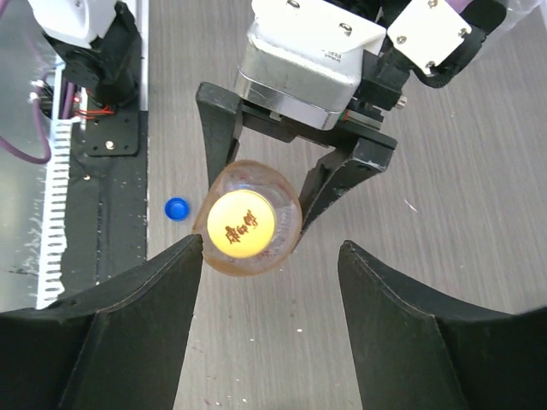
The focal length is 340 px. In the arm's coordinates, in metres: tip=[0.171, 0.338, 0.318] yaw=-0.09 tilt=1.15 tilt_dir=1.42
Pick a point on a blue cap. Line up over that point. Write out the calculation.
Blue cap: pixel (177, 208)
Where the gripper would land: (268, 244)
Gap right in the image ≈ -0.085 m
Gap up in the image ≈ 0.091 m
Image right, in the arm's axes = (cos(yaw), sin(yaw)) = (cos(-0.09), sin(-0.09)) = (0.996, -0.090)
Image up, in the arm's axes = (-sin(yaw), cos(yaw)) = (0.090, 0.996)
Move = gap right · image right + gap up · image up = -0.085 · (0.996, -0.090) + 0.091 · (0.090, 0.996) = (-0.076, 0.098) m
Target = tip + move = (0.171, 0.338) + (-0.076, 0.098) = (0.095, 0.436) m
Distance to move = √((-0.076)² + 0.098²) = 0.124 m
Lined up before the move (within 0.02 m)? 0.124 ≥ 0.02, so no
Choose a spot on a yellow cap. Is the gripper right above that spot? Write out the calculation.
Yellow cap: pixel (242, 217)
Where the gripper would land: (268, 244)
Gap right in the image ≈ -0.012 m
Gap up in the image ≈ 0.011 m
Image right, in the arm's axes = (cos(yaw), sin(yaw)) = (cos(-0.09), sin(-0.09)) = (0.996, -0.090)
Image up, in the arm's axes = (-sin(yaw), cos(yaw)) = (0.090, 0.996)
Move = gap right · image right + gap up · image up = -0.012 · (0.996, -0.090) + 0.011 · (0.090, 0.996) = (-0.011, 0.012) m
Target = tip + move = (0.171, 0.338) + (-0.011, 0.012) = (0.160, 0.350) m
Distance to move = √((-0.011)² + 0.012²) = 0.016 m
Lined up (within 0.02 m)? 0.016 < 0.02, so yes
